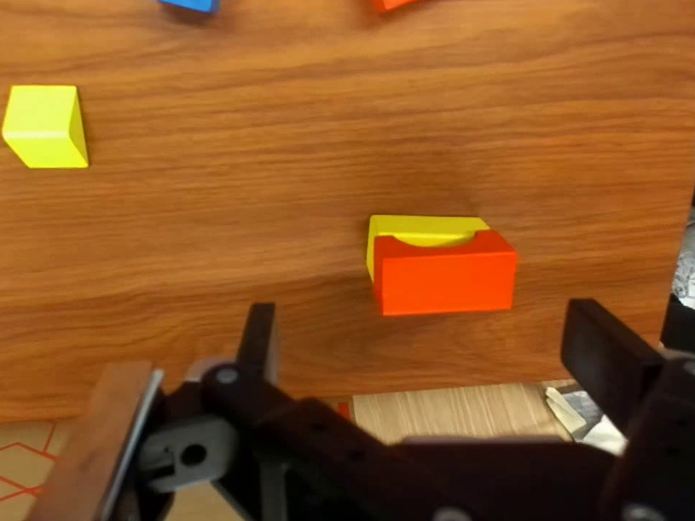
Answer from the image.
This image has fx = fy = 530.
As for the point at (458,201) and the point at (323,437), the farther away is the point at (458,201).
From where the picture was taken, the point at (526,145) is about 0.29 m away.
The point at (134,35) lies at roughly 0.25 m from the camera.
Comparing the point at (411,422) and the point at (602,27), the more distant object is the point at (411,422).
The point at (54,388) has a depth from the camera of 0.32 m.
The vector from the point at (526,145) to the point at (323,437) has a length of 0.24 m.
